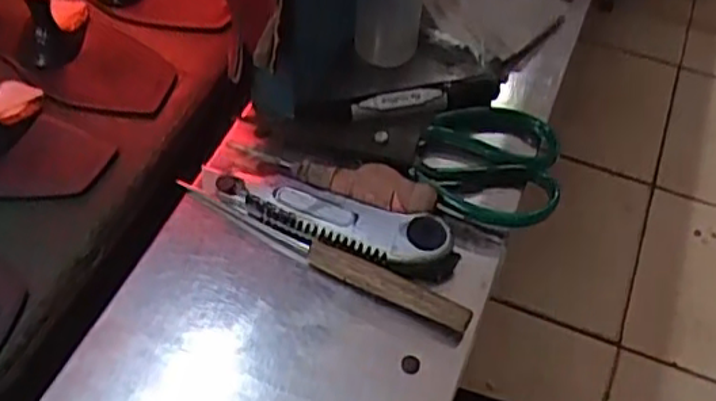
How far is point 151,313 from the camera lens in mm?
436

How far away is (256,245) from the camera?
18.60 inches

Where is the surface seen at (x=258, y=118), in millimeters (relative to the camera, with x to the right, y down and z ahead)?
(-70, -57, 532)

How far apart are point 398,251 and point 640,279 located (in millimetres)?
1162

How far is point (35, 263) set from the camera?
0.47 m

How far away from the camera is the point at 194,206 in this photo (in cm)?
48.8

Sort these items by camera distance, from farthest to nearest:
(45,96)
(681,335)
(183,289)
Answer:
(681,335) > (45,96) > (183,289)

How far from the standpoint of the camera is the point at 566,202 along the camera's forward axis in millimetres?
1771

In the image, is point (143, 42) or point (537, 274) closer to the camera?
point (143, 42)

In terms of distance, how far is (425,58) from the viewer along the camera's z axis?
0.61 meters

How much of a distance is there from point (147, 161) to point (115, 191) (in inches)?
1.30

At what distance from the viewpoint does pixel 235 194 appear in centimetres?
48.4

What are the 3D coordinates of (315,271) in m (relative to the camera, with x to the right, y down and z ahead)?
(-0.026, 0.043, 0.459)

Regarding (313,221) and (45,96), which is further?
(45,96)

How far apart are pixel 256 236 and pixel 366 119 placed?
0.383 feet

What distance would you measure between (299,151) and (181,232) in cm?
10.2

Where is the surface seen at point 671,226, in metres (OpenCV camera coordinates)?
(0.620, 0.052, 1.502)

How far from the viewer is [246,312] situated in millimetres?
438

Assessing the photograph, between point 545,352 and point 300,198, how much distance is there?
922mm

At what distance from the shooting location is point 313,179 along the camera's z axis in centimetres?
49.0

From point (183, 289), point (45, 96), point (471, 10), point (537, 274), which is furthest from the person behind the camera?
point (537, 274)

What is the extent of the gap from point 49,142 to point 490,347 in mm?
909

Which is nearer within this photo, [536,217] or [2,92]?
[536,217]
